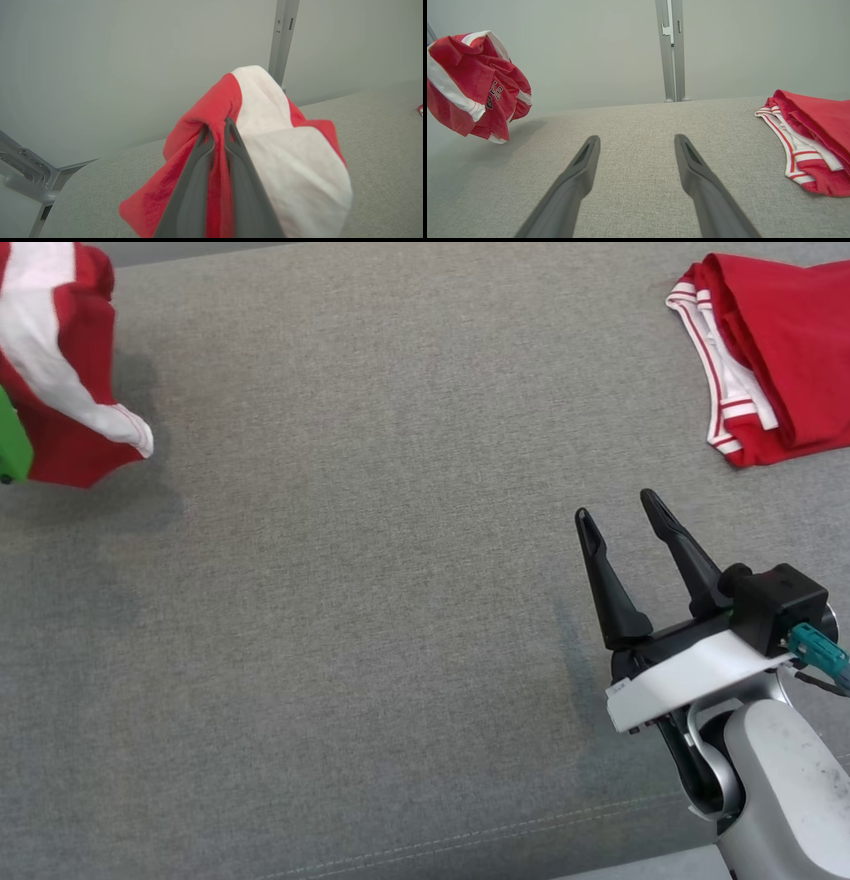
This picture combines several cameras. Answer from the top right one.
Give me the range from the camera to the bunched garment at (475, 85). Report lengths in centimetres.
29
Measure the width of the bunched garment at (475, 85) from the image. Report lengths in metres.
0.15
